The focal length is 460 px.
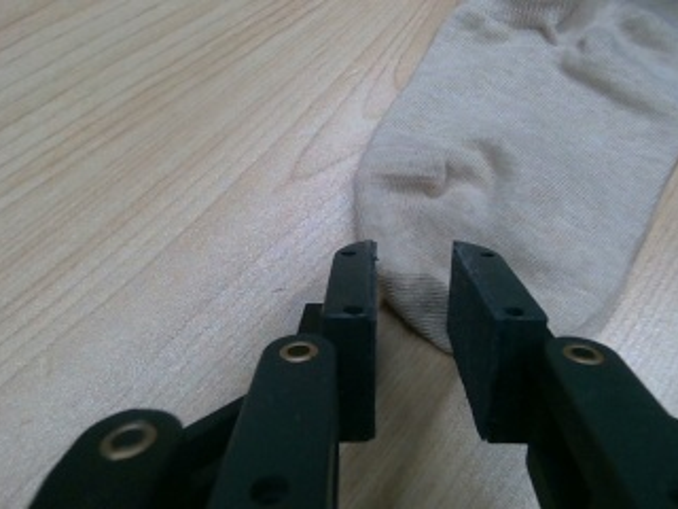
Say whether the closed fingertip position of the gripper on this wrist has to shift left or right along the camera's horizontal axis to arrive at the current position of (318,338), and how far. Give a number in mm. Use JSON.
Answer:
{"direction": "left", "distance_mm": 20}

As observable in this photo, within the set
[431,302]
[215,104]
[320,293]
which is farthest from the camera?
[215,104]

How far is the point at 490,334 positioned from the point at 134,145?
11.5 centimetres

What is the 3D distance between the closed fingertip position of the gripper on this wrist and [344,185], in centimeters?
3.5

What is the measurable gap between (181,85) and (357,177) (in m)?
0.068

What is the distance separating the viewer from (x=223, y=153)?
0.445 ft

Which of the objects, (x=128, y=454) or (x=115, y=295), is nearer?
(x=128, y=454)

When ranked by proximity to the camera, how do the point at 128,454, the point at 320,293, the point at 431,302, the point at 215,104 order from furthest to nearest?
the point at 215,104 > the point at 320,293 > the point at 431,302 > the point at 128,454

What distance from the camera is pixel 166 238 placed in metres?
0.124

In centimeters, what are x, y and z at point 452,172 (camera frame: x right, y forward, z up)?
(2.8, 11.0, 2.0)

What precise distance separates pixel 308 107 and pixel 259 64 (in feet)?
0.079

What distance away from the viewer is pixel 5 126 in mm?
141

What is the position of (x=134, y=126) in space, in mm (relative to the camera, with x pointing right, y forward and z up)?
(-60, 140, 38)

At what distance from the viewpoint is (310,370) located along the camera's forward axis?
0.215 feet

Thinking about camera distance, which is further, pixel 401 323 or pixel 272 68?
pixel 272 68

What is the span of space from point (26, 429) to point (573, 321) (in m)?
0.121

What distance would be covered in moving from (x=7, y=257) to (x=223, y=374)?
6.5 centimetres

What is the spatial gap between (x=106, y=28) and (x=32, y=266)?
0.285ft

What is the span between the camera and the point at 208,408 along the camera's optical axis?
0.105 metres

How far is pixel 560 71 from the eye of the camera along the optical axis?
142mm

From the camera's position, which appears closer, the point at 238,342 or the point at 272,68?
the point at 238,342

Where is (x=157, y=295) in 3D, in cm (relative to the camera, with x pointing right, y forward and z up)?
(-4.5, 11.7, -1.0)

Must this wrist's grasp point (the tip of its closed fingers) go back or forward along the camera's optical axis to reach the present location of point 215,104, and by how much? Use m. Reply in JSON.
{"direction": "forward", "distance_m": 0.031}

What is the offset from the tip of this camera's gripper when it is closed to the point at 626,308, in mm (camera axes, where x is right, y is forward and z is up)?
(57, 1, -6)

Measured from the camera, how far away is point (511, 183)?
0.104 metres

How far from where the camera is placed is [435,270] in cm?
9.9

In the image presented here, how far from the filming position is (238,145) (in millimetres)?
137
